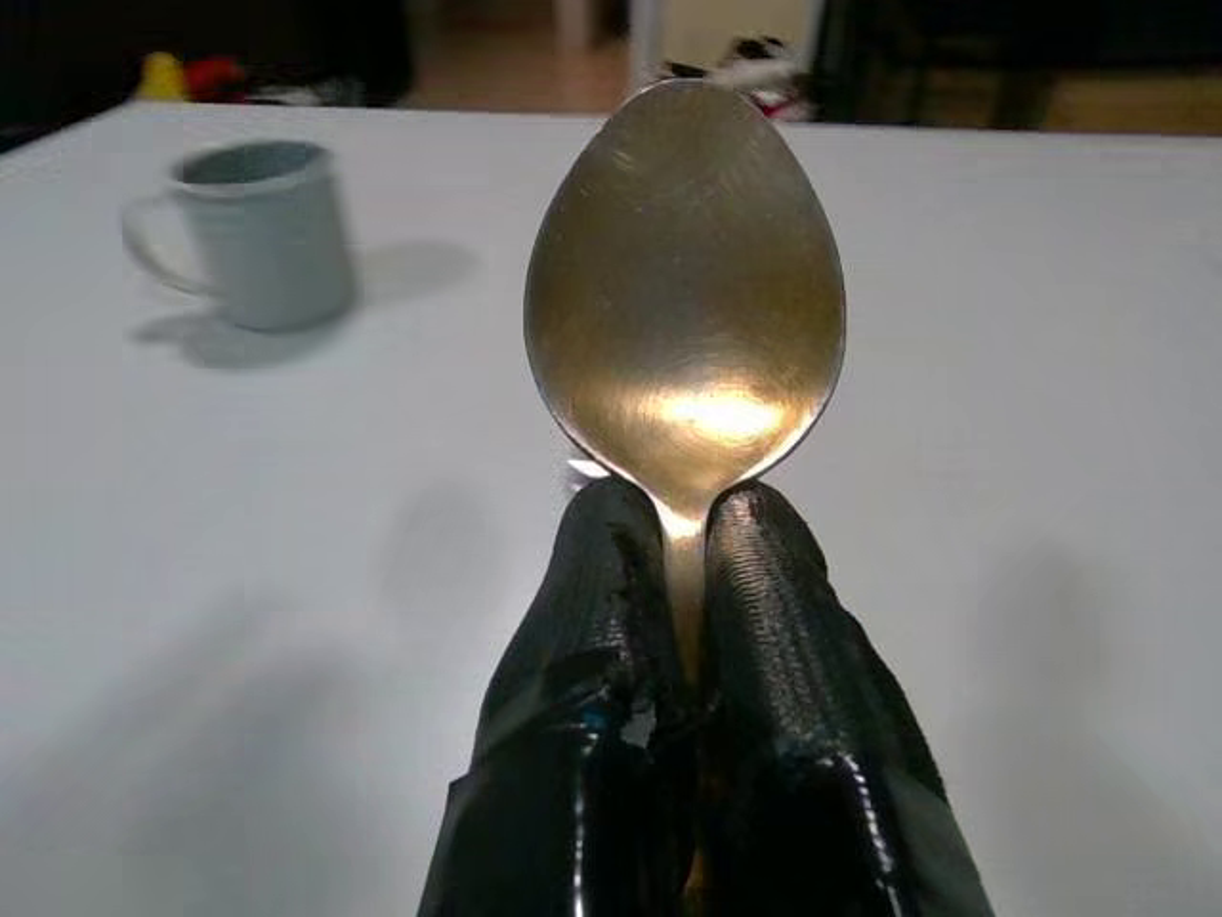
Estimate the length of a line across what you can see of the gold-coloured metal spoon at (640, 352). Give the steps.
Actual size ≈ 4.6 cm
Edge pixels: (525, 297), (806, 431)
Apparent size = √((806 - 525)² + (431 - 297)²) = 311 px
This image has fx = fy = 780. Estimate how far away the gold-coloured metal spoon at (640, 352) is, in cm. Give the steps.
Distance = focal length × actual size / apparent size = 780 × 4.6 / 311 = 11.5 cm
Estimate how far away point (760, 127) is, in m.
0.118
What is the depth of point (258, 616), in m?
0.249
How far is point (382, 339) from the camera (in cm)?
38.7
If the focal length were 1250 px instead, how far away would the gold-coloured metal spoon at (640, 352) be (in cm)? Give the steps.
Distance = focal length × actual size / apparent size = 1250 × 4.6 / 311 = 18.5 cm
